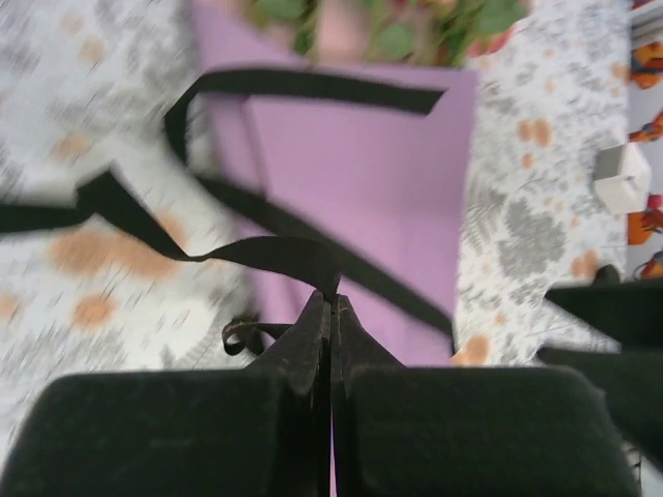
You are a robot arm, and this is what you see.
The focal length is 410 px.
Q: Estimate depth: point x=522, y=37. Answer in inches. Number only.
A: 20.3
Q: distance camera point x=445, y=197
Answer in inches. Number only.
A: 15.7
Q: I'd like the distance from the camera to point x=556, y=67. Answer in inches. Number only.
A: 22.0
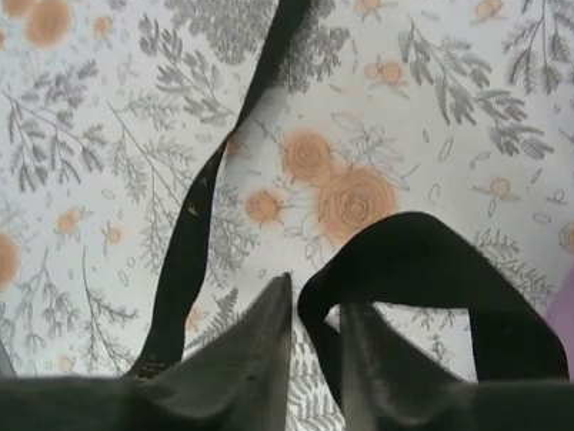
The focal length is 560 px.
Q: Estimate depth: point x=299, y=220. Answer in inches. Number only.
A: 12.8
Q: distance camera point x=533, y=156
Answer in inches. Number only.
A: 11.0
Q: I'd like the distance from the camera to point x=46, y=174. Answer in inches. Number only.
A: 16.0
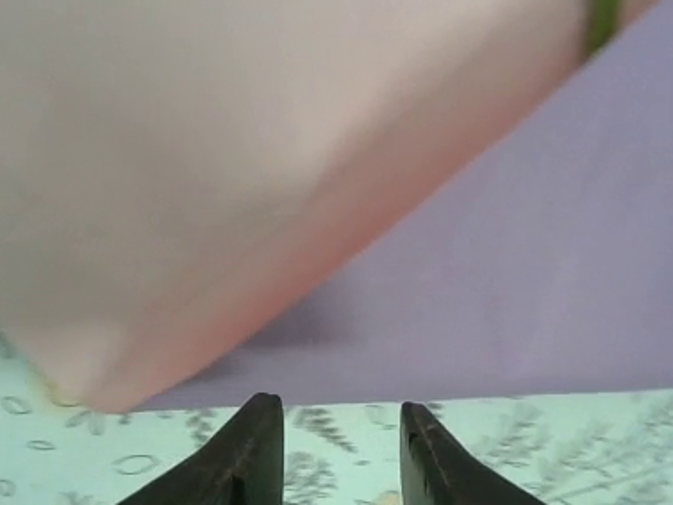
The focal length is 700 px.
Q: Estimate depth: point x=348, y=357. Answer in inches. Number only.
A: 7.6
Q: distance camera point x=104, y=127
Answer in inches. Number only.
A: 5.9
Q: I'd like the distance from the camera to point x=229, y=471. Answer in inches. Number only.
A: 3.8
